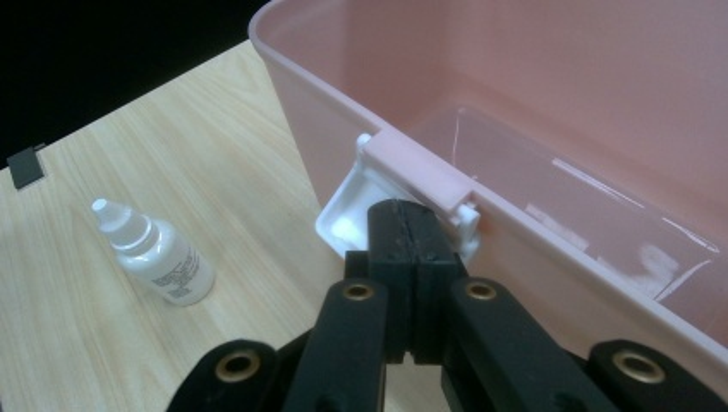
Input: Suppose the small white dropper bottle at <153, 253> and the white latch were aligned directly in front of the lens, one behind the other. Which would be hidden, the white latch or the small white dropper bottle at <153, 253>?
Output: The small white dropper bottle.
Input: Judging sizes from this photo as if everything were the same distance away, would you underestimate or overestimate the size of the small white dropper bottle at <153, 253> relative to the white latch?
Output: Underestimate.
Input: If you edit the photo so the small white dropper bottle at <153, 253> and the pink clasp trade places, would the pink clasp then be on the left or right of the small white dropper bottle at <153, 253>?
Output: Left.
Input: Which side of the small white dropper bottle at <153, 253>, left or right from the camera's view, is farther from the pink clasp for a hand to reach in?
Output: Left.
